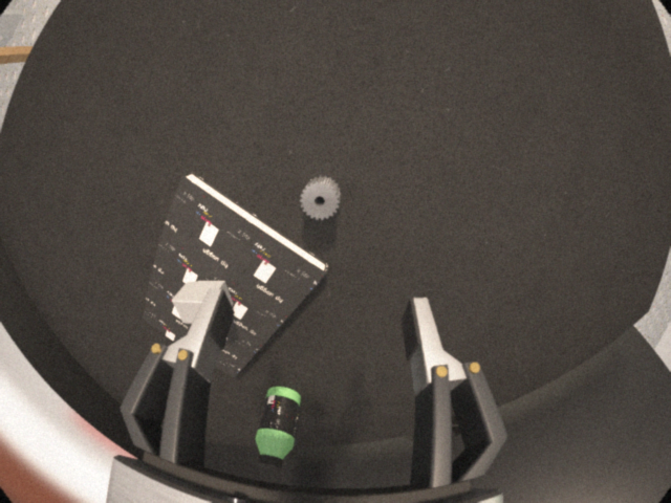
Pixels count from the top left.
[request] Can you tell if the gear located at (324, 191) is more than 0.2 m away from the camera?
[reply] No
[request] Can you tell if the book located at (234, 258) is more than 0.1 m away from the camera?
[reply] Yes
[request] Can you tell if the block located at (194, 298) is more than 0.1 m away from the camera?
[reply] Yes
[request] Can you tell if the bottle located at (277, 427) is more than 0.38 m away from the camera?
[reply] No
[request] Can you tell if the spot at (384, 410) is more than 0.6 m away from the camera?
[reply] No
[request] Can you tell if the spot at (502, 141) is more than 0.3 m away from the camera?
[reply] No
